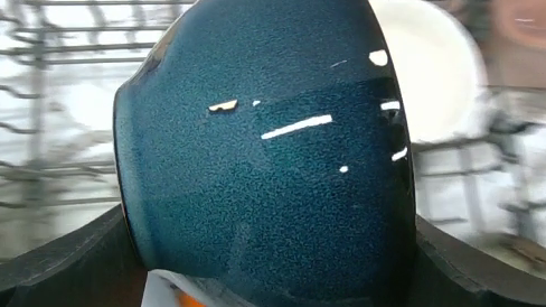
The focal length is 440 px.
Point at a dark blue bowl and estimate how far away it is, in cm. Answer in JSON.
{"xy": [263, 155], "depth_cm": 9.3}
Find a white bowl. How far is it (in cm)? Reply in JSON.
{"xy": [436, 59], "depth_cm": 35.5}
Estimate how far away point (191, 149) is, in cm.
9.7
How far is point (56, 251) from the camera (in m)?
0.09
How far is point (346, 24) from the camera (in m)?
0.10
